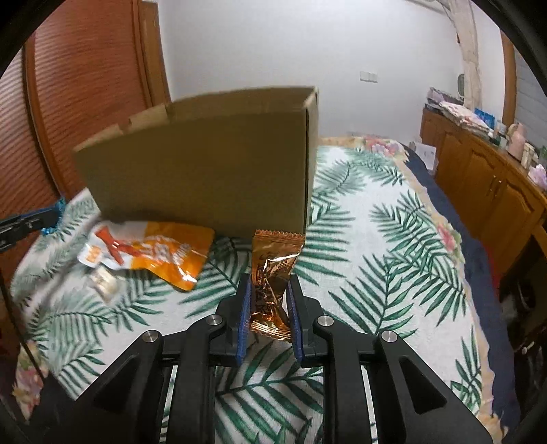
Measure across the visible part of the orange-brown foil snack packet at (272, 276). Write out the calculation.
True size ≈ 5.9 cm
Edges: (265, 335), (279, 231)
Size in pixels = sqrt((279 - 265)^2 + (335 - 231)^2) = 105 px
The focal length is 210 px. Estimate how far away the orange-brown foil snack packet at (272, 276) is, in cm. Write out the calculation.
Depth = focal length * true size / size in pixels = 210 * 5.9 / 105 = 11.8 cm
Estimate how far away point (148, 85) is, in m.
0.873
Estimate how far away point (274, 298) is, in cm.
10.6
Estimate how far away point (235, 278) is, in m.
0.174
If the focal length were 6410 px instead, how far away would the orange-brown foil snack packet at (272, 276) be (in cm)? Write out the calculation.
Depth = focal length * true size / size in pixels = 6410 * 5.9 / 105 = 360.2 cm
